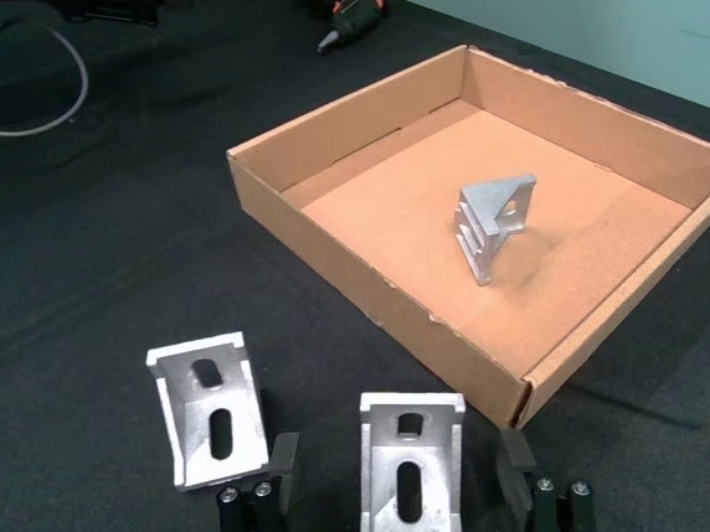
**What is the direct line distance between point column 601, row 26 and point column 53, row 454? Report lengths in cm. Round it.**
Around 76 centimetres.

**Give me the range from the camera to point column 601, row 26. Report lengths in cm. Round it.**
Around 66 centimetres.

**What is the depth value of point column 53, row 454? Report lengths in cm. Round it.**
Around 20 centimetres.

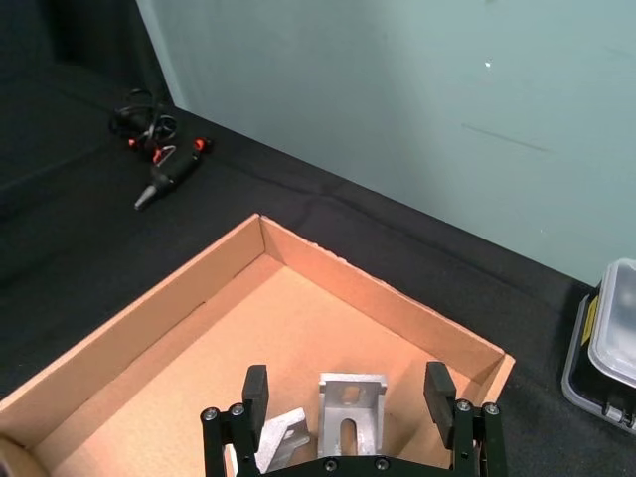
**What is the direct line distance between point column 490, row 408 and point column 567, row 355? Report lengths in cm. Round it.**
Around 17 centimetres.

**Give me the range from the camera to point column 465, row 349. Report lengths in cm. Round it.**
Around 24 centimetres.

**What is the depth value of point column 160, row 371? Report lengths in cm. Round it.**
Around 26 centimetres.

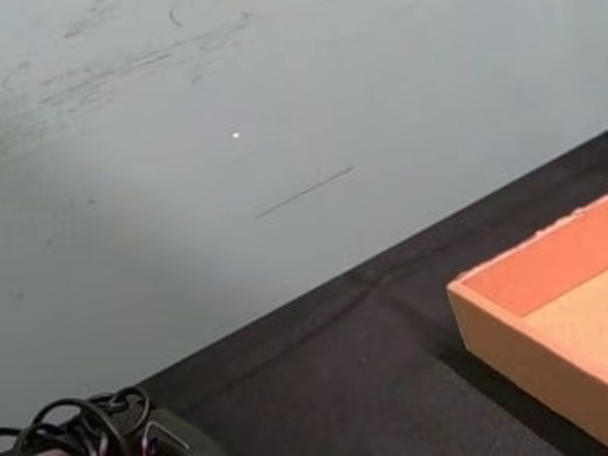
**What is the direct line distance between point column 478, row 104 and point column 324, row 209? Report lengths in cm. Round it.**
Around 21 centimetres.

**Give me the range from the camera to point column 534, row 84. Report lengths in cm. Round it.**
Around 84 centimetres.

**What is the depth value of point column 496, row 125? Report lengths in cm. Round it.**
Around 84 centimetres.

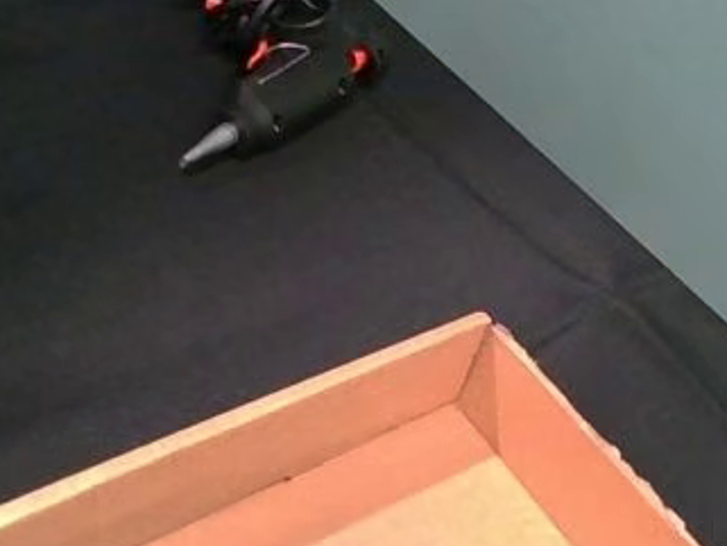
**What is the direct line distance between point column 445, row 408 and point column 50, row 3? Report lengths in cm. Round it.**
Around 27 centimetres.

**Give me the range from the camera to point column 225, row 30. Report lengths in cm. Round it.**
Around 40 centimetres.

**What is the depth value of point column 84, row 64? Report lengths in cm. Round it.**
Around 39 centimetres.

